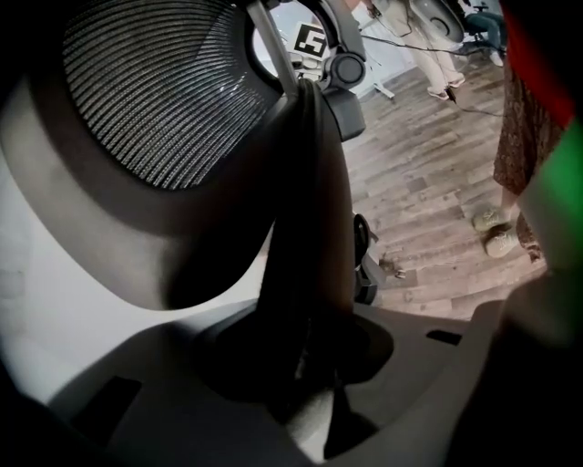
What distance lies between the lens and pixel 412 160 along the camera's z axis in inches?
31.59
